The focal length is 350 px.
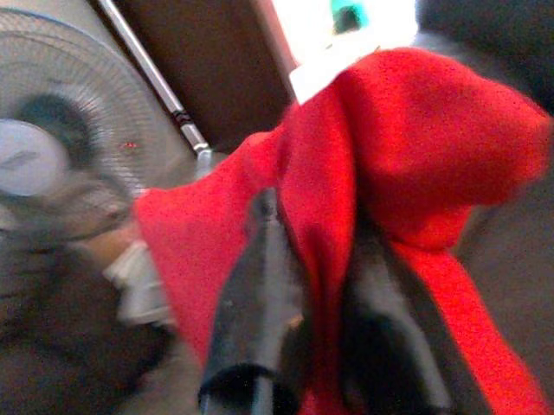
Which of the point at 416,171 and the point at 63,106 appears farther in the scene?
the point at 63,106

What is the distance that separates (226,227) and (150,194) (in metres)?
0.063

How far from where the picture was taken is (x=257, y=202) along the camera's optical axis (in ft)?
0.268

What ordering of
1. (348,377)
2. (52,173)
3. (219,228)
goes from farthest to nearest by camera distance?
(52,173)
(219,228)
(348,377)

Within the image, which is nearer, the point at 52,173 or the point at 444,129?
the point at 444,129

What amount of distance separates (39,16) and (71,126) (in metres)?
0.127

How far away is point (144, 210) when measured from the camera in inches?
6.00

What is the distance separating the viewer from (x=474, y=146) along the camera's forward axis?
0.063 m

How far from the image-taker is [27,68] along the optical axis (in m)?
0.436

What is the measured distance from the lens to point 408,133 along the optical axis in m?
0.068

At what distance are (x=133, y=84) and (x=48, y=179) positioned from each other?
0.521 ft

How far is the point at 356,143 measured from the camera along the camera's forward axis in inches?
2.80

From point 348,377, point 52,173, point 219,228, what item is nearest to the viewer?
point 348,377

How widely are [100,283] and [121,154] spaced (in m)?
0.462

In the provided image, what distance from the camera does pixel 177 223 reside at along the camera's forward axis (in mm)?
136

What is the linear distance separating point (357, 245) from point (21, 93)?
532 mm

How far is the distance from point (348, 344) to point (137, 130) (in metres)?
0.483

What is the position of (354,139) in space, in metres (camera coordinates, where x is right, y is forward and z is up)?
(0.016, 0.071, 0.013)

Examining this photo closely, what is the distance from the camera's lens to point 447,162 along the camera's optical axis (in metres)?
0.065

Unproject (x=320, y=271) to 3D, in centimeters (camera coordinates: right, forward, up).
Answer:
(0.8, 6.5, -1.3)

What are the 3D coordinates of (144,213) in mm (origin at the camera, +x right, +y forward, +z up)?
(-58, 151, -5)

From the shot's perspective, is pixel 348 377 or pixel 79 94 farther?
pixel 79 94

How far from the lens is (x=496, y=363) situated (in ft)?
0.243
